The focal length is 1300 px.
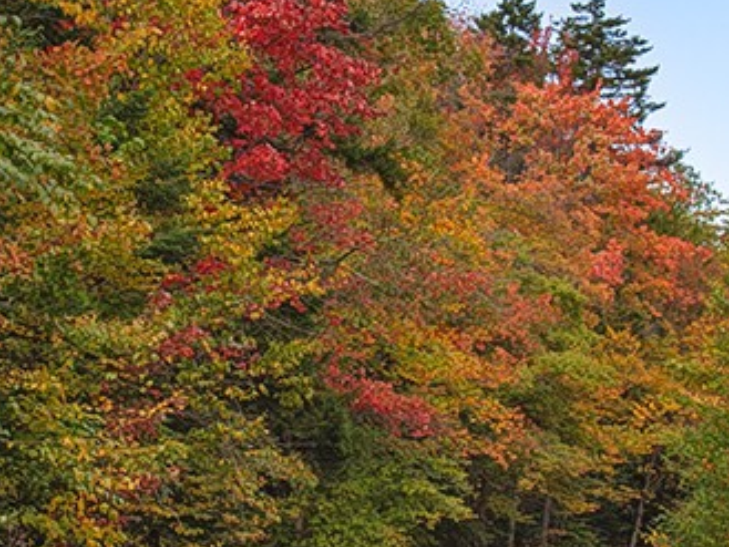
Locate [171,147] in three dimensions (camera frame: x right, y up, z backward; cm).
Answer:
(-219, 143, -1460)

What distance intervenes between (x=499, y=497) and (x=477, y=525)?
237 cm

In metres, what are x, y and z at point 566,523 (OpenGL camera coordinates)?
(7.24, -8.95, -47.65)

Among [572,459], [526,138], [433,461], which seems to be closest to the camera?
[433,461]

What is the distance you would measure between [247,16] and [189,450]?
605cm

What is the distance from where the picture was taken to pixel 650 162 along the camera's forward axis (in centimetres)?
4890

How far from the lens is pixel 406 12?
25.6 metres

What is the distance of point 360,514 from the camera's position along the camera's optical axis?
25430 millimetres

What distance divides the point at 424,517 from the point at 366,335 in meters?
6.47

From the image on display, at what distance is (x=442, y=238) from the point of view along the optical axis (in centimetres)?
2555

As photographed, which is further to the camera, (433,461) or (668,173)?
(668,173)

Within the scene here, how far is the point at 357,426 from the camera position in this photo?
84.2 ft

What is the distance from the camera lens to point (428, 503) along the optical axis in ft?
91.6

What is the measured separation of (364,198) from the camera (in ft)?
81.3

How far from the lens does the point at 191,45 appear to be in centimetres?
1436

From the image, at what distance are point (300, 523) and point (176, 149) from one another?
12328mm

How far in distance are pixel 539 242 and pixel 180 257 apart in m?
23.4

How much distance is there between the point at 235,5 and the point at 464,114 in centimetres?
2411

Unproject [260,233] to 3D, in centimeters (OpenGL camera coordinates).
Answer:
(-125, 49, -1560)

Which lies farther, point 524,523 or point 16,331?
point 524,523

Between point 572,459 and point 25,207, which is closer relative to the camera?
point 25,207

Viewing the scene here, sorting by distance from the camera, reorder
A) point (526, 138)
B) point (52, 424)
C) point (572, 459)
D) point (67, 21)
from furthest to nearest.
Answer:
1. point (526, 138)
2. point (572, 459)
3. point (67, 21)
4. point (52, 424)

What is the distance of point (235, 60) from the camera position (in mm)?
15040
